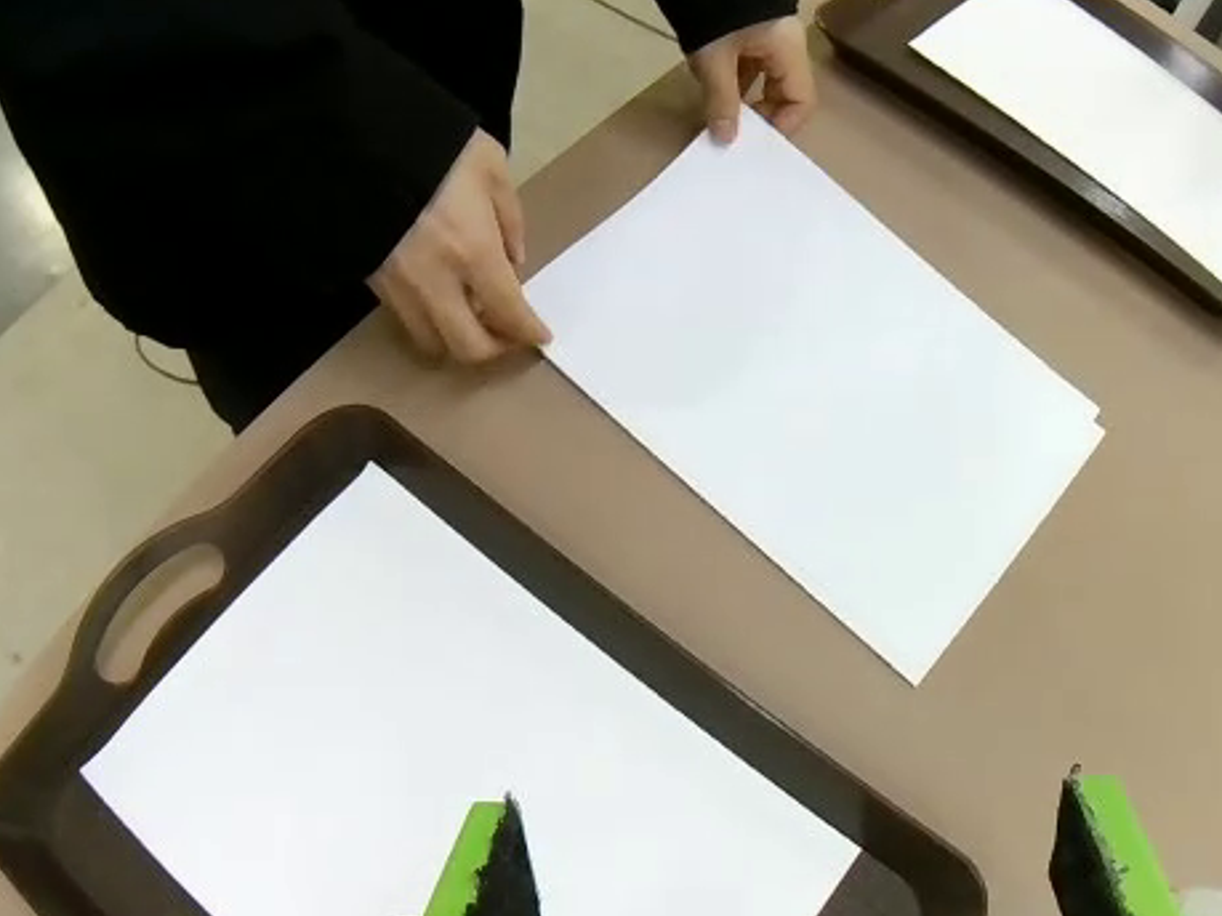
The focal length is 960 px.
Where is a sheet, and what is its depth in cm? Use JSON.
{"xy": [877, 432], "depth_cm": 51.8}
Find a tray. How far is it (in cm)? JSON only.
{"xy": [877, 17], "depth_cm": 66.6}
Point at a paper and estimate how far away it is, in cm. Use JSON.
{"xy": [384, 683], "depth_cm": 40.5}
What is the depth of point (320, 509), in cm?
42.8
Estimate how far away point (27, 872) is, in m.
0.33
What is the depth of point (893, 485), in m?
0.51
